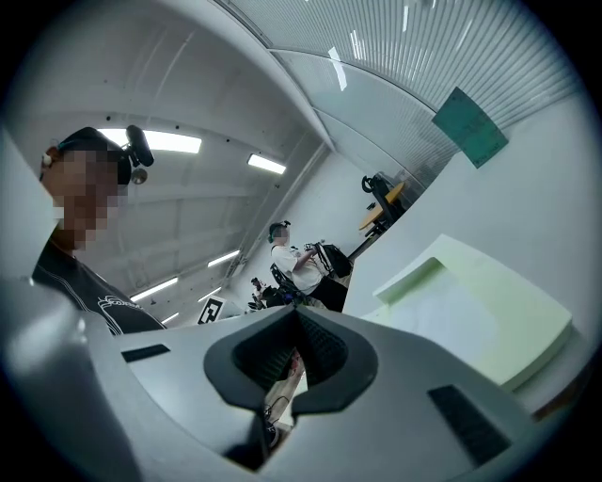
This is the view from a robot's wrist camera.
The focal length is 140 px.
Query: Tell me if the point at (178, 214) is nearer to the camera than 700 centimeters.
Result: yes
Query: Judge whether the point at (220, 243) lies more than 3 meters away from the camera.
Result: yes
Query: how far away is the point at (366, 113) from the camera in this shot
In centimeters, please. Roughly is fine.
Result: Its depth is about 101 centimeters.
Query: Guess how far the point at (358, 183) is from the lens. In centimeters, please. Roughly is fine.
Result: It's roughly 386 centimeters from the lens.
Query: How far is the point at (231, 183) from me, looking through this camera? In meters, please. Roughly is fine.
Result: Approximately 3.48 meters.
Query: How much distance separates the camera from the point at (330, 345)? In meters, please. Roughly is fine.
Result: 0.07 meters.
